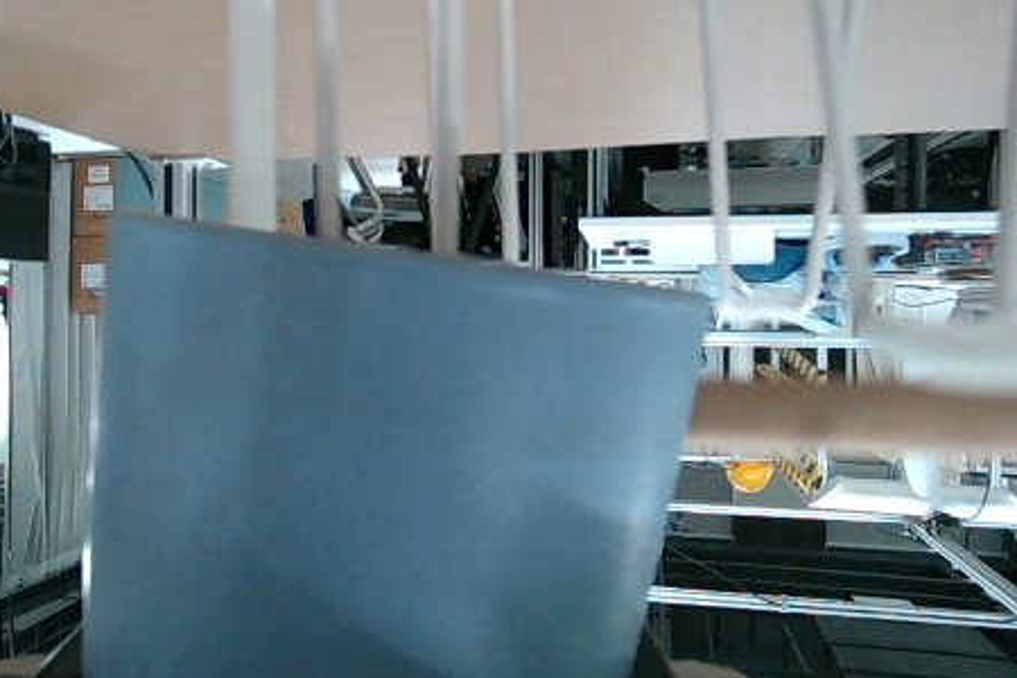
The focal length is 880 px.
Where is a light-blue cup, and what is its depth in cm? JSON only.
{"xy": [376, 541], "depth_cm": 9.4}
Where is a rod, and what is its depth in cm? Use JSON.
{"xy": [893, 416], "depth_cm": 14.3}
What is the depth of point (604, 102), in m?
0.66
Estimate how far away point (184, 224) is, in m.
0.09
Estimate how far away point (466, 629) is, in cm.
9.7
